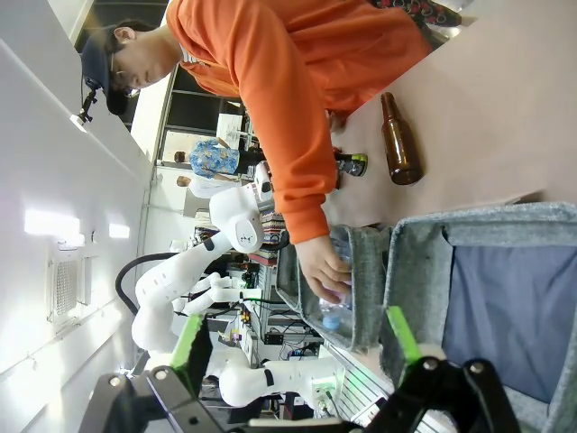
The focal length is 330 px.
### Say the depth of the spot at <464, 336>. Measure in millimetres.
The distance between the lens and the spot at <464, 336> is 361mm.

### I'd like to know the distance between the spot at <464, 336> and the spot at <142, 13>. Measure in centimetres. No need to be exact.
The distance from the spot at <464, 336> to the spot at <142, 13> is 601cm.

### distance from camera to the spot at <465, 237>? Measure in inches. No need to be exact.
Looking through the camera, the spot at <465, 237> is about 15in away.

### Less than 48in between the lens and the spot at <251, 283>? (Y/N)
N

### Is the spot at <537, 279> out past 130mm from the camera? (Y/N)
Y

